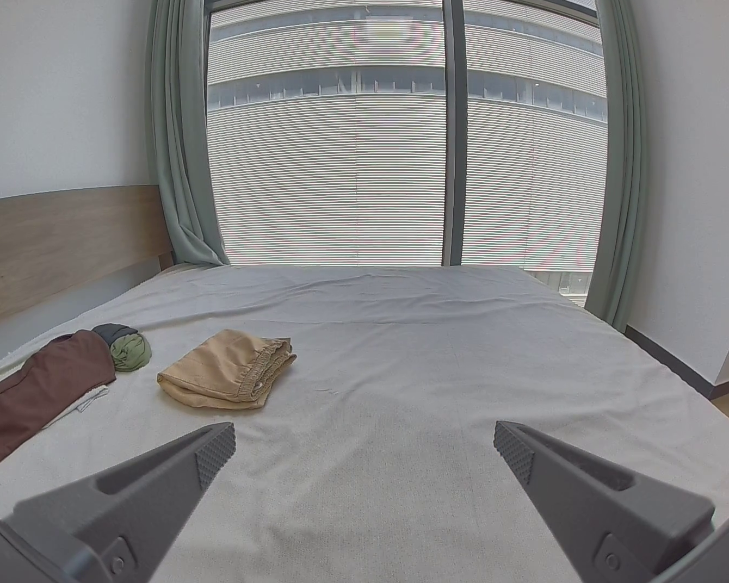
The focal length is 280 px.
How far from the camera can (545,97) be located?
116.4cm

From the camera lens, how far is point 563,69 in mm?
1099

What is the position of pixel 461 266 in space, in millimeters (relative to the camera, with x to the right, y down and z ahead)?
(511, -129, 1435)

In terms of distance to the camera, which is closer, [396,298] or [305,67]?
[396,298]

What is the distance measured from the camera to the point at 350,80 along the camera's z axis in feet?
4.155

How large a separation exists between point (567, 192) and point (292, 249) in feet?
5.214

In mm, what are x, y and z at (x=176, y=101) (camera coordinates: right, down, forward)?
(-991, -991, 1127)

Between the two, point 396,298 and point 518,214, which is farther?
point 518,214

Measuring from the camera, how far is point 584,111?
1150 mm

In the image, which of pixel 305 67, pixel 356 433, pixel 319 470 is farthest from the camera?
pixel 305 67

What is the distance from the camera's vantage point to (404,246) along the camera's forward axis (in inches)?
61.57

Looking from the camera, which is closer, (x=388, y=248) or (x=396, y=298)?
(x=396, y=298)

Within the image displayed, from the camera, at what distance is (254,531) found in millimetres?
265

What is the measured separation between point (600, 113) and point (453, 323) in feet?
5.200

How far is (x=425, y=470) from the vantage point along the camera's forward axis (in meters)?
0.355

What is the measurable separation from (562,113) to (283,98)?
1525 mm

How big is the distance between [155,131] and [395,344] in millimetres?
1580

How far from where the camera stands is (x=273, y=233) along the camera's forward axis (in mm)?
1497

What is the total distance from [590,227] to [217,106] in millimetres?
2238

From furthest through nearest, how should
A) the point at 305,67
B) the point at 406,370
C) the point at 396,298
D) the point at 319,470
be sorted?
the point at 305,67, the point at 396,298, the point at 406,370, the point at 319,470

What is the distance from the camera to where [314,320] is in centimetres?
83.0

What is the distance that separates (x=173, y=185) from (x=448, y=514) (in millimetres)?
1697

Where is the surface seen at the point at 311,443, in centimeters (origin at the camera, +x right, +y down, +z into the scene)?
(-8.3, 23.8, 40.7)
